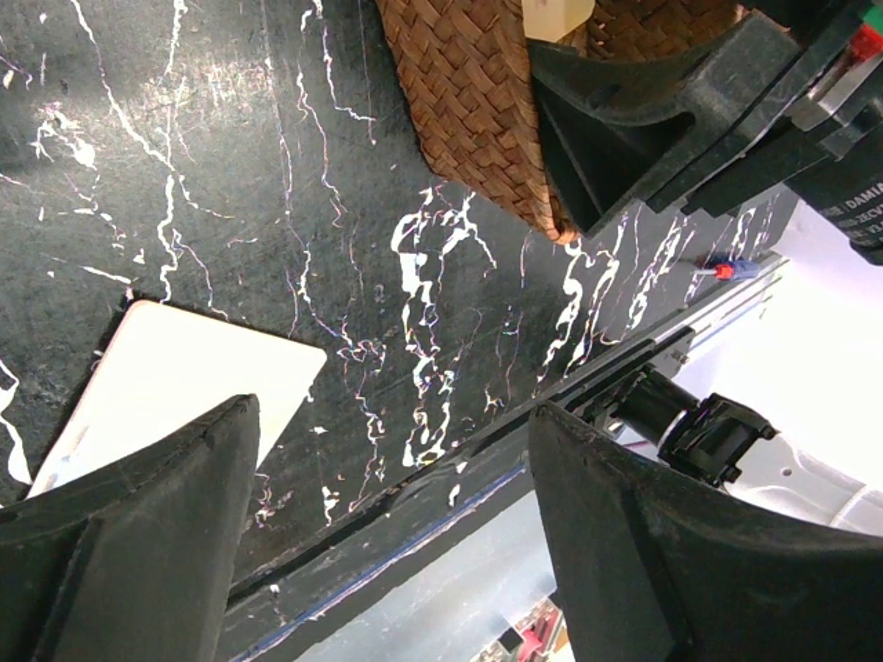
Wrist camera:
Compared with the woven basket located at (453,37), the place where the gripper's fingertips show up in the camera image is lower.
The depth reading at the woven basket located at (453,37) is 194mm.
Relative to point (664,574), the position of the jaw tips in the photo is higher.
